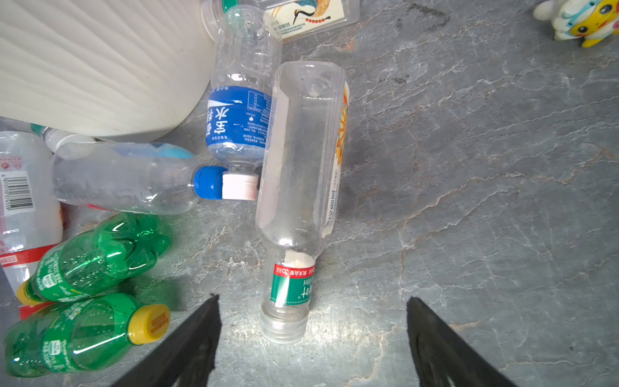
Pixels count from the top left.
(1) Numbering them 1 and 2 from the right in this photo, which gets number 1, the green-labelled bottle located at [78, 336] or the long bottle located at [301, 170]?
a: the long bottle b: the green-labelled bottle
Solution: a: the long bottle
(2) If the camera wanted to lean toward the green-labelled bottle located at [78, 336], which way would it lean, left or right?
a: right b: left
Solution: b: left
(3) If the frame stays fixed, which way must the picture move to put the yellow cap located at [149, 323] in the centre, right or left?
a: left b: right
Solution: b: right
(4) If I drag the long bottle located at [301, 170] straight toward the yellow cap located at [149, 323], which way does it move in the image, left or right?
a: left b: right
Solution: a: left
